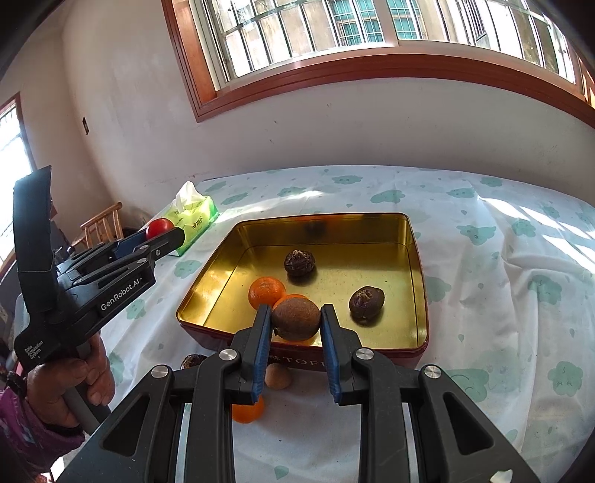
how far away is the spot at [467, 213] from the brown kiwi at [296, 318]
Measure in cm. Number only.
35.4
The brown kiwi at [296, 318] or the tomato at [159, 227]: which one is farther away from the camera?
tomato
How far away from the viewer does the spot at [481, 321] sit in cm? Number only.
16.7
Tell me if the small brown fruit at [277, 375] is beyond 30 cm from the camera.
No.
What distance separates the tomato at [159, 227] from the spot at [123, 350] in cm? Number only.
21.6
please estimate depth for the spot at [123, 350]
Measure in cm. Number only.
23.9
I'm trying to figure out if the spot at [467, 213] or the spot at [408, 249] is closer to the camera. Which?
spot at [408, 249]
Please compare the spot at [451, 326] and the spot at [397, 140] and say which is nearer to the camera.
spot at [451, 326]
